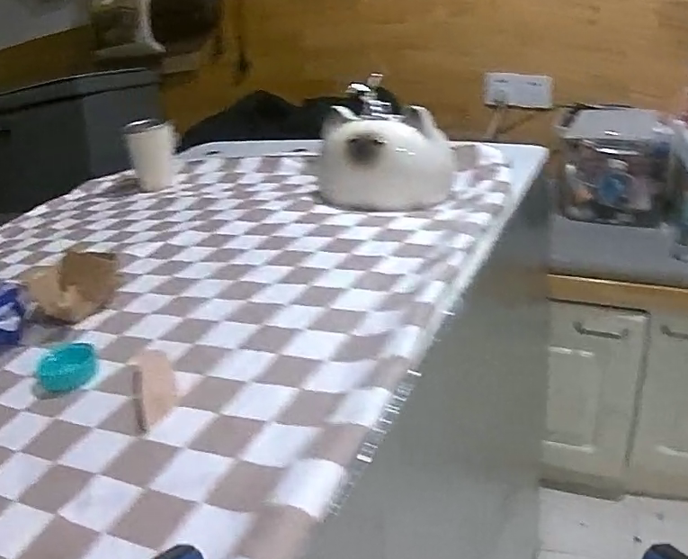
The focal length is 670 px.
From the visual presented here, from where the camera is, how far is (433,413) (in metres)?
0.494

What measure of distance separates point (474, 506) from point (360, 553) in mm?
332

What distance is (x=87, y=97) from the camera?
173.2 cm

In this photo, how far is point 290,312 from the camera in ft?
1.799

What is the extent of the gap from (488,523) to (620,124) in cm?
96.8

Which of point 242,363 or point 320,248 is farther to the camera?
point 320,248

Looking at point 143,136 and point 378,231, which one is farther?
point 143,136

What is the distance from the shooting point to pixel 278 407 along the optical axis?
418 millimetres

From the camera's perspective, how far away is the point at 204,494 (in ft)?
1.122

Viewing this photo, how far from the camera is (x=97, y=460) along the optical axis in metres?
0.381

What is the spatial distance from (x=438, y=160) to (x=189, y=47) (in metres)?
1.400

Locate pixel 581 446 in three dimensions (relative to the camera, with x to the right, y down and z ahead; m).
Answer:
(0.487, 0.336, 1.290)

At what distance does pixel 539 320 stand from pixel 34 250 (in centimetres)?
74.5

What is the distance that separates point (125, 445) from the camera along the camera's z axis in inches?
15.50

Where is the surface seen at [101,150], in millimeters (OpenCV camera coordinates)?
(-692, -380, 1810)

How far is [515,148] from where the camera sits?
1063 millimetres

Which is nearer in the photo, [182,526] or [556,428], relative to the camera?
[182,526]

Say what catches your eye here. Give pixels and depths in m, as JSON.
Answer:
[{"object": "tan block", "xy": [156, 389], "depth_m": 0.429}]
